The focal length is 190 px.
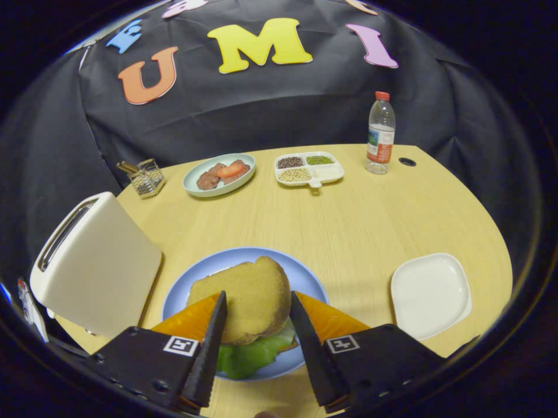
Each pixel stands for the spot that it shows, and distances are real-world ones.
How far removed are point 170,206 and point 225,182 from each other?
15.9 cm

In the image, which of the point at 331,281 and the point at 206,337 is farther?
the point at 331,281

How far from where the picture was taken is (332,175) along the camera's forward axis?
0.418 meters

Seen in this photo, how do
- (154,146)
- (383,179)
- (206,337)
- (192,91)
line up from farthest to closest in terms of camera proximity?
1. (154,146)
2. (192,91)
3. (383,179)
4. (206,337)

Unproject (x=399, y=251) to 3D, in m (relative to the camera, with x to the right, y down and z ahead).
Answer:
(0.196, 0.076, 0.248)

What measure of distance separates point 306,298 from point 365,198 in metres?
0.305

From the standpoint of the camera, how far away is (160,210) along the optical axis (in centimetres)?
40.5

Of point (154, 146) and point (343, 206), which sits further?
point (154, 146)

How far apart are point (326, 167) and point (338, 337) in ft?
1.416

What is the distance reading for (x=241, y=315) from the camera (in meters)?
0.113

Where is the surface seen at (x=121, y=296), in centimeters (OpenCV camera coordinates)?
(-20.2, 13.2, 14.9)

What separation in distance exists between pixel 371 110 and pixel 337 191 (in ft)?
0.798

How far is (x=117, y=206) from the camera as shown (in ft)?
0.598

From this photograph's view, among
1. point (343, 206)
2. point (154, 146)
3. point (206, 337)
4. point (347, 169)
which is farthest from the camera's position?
point (154, 146)

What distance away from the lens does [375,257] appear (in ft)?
0.814

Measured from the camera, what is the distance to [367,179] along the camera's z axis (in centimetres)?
41.7

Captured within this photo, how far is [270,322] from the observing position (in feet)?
0.335

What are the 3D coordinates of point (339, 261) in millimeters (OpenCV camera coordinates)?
(89, 87, 253)

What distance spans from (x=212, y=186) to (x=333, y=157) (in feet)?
1.086

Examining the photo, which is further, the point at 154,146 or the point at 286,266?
the point at 154,146

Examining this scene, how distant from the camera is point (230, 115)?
619 millimetres

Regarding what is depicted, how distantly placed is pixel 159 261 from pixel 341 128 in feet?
2.545

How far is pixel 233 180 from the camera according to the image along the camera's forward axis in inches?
17.49
